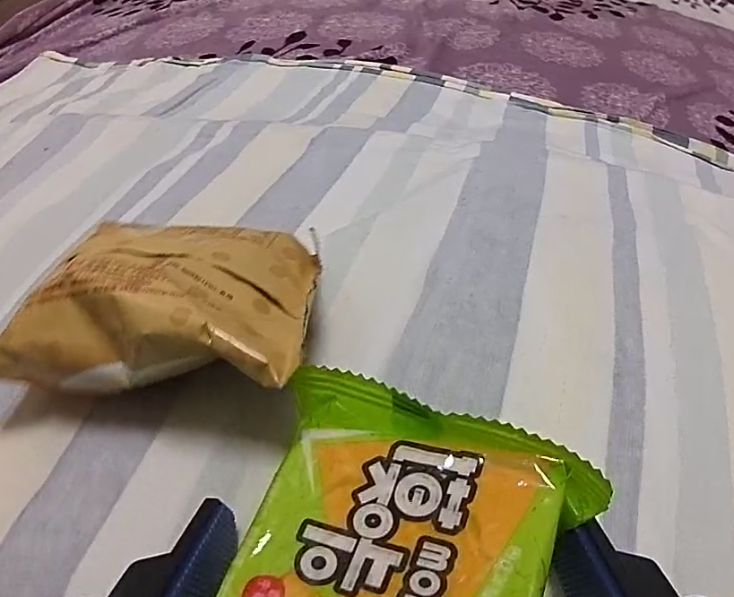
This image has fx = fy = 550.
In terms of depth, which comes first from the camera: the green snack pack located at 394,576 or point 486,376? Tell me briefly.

the green snack pack located at 394,576

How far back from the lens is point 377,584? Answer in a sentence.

The camera is 8.4 cm from point 377,584.

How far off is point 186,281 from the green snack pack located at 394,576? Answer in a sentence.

It's about 8.5 cm.

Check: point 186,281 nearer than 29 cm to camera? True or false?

true

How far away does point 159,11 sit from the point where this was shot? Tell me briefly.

Depth: 67.3 cm.

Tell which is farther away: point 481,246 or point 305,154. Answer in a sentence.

Point 305,154 is farther.

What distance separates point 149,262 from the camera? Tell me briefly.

About 13.5 cm from the camera.

